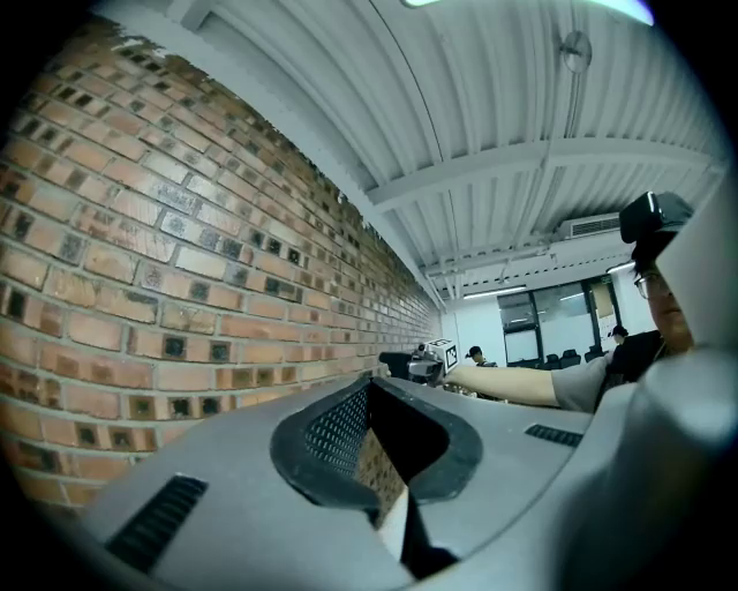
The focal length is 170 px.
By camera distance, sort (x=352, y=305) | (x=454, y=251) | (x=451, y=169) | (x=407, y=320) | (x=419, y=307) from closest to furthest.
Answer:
(x=352, y=305)
(x=451, y=169)
(x=407, y=320)
(x=419, y=307)
(x=454, y=251)

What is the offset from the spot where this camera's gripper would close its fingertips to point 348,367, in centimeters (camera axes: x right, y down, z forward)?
(-8.4, 25.3, 58.1)

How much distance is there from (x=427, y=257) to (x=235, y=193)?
8.293ft

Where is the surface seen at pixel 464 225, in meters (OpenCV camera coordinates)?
(1.127, -0.793, 1.808)

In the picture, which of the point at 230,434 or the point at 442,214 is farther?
the point at 442,214

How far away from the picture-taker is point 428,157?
3.551 feet

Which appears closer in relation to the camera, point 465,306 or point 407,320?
point 407,320

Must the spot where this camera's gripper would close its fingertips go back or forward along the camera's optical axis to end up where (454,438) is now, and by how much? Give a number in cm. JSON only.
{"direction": "back", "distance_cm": 6.3}

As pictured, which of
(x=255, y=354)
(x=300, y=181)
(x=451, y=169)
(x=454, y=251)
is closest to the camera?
(x=255, y=354)

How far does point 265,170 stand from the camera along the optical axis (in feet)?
1.50

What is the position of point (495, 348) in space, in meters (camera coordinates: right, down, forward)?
(2.812, 1.193, 3.251)

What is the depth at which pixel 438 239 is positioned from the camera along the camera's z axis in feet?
6.85

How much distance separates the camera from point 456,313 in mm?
3796

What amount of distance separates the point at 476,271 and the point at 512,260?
3.185 ft

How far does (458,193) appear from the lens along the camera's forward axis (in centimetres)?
137.7

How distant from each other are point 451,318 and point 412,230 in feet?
8.89

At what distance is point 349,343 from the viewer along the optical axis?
0.73 meters

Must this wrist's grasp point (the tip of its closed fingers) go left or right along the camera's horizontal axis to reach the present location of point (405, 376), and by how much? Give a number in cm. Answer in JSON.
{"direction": "right", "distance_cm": 9.1}

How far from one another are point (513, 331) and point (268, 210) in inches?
188.37

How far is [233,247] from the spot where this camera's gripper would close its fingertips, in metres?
0.46

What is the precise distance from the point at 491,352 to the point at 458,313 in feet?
3.82

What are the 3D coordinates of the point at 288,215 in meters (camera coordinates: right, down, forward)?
(-0.266, -0.267, 0.537)

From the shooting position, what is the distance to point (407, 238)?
6.854 feet

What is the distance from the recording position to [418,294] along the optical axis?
2.05 metres

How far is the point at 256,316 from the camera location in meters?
0.40

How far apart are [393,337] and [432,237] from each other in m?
1.47
